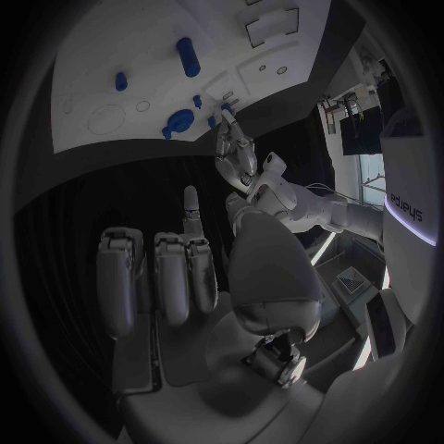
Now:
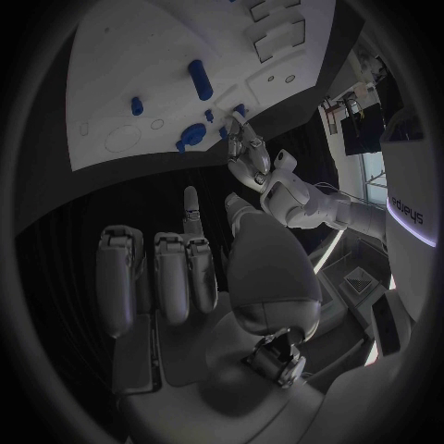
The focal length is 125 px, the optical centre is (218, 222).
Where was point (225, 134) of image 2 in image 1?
[213, 124]
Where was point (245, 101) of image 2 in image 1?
[235, 90]
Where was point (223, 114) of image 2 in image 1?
[212, 101]
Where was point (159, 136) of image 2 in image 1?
[145, 120]
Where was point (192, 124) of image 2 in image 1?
[180, 109]
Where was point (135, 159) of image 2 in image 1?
[120, 143]
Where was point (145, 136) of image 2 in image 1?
[130, 118]
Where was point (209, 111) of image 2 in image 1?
[198, 97]
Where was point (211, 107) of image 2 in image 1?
[200, 93]
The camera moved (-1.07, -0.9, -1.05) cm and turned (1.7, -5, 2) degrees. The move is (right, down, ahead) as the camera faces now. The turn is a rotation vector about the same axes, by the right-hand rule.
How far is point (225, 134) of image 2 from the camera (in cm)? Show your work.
Same point in image 1: (213, 124)
Lens distortion: too large to triangulate
Depth ≈ 31.6 cm
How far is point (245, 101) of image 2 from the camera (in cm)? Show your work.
Same point in image 1: (235, 90)
Lens distortion: too large to triangulate
Depth ≈ 21.2 cm
